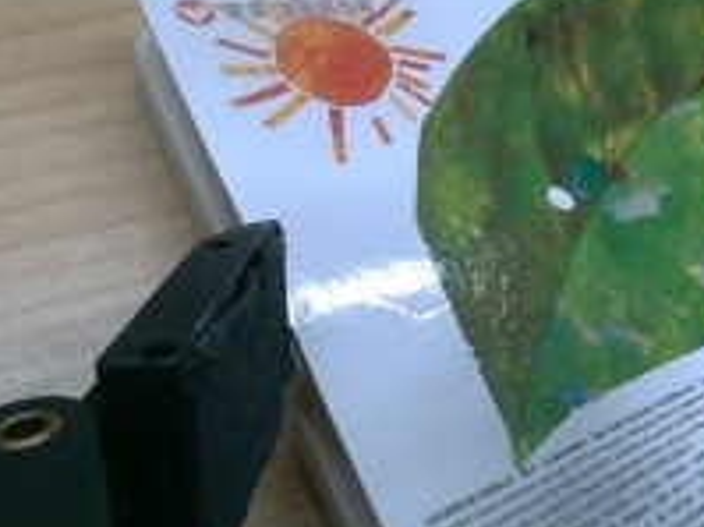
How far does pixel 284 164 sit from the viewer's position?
0.443ft

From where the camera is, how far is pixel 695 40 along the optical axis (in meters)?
0.182

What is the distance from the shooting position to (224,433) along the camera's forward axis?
0.244 feet

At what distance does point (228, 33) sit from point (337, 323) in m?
0.064

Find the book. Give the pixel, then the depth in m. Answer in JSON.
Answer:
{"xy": [599, 164], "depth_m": 0.149}

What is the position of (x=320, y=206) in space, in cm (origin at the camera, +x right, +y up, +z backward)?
(-0.5, 1.0, -13.2)

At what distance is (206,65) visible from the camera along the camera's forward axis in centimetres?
14.2

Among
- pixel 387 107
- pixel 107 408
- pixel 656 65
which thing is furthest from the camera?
pixel 656 65

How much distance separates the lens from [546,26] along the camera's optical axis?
0.563 feet

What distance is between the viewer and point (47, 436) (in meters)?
0.066

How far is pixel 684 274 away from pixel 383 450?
2.49 inches

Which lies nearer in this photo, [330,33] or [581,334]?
[581,334]

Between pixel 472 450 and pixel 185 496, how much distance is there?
0.055 meters

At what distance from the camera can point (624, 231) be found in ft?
0.455

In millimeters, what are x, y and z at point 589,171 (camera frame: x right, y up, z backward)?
(47, 18, -148)

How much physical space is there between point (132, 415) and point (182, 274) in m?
0.020

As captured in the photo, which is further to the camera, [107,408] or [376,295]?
[376,295]

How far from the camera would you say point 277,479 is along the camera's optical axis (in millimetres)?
119
